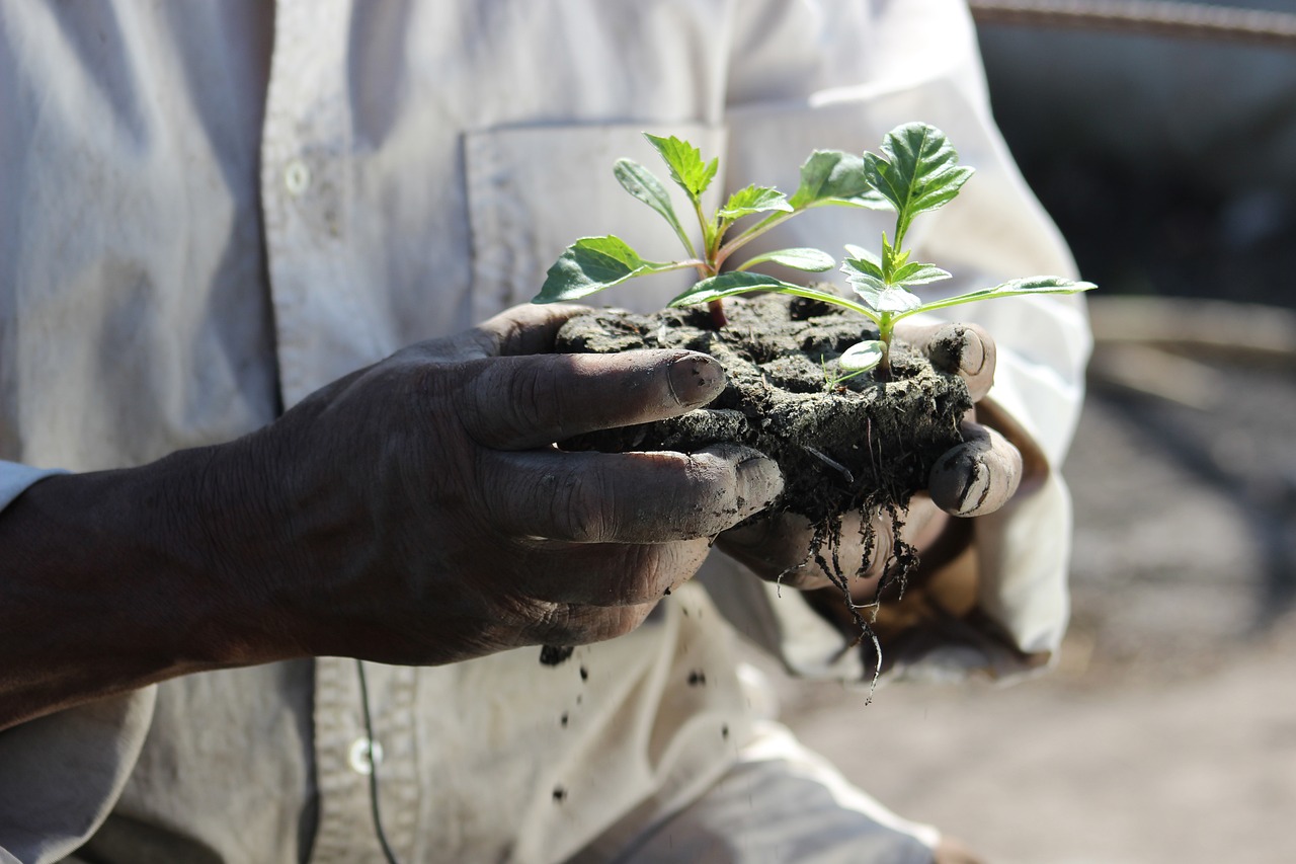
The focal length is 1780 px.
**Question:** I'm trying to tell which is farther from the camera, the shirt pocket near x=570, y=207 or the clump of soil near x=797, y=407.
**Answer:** the shirt pocket

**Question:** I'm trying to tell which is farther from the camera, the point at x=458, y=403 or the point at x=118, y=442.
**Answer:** the point at x=118, y=442

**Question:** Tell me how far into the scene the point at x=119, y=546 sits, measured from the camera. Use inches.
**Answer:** about 23.3 inches

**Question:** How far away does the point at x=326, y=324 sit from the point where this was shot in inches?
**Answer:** about 26.6 inches

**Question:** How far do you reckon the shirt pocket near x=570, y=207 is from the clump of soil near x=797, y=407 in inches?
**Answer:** about 7.4 inches

